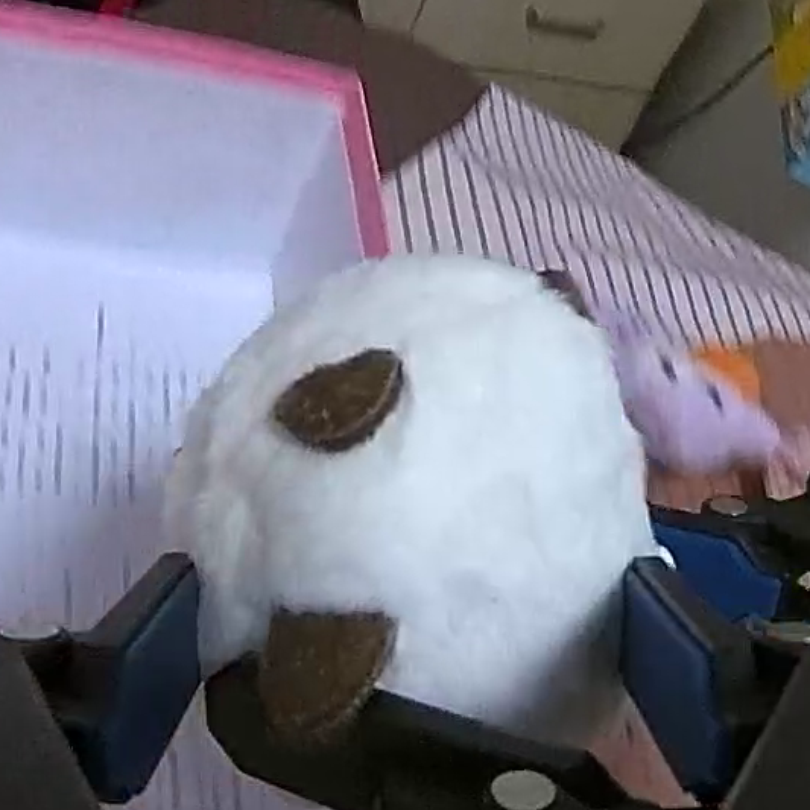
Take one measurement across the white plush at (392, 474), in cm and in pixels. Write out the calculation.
Physical size ≈ 6.6 cm
Opposite edges: (186, 431), (650, 528)
Apparent size = √((650 - 186)² + (528 - 431)²) = 474 px
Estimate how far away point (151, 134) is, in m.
0.41
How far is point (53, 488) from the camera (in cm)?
38.1
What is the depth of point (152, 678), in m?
0.12
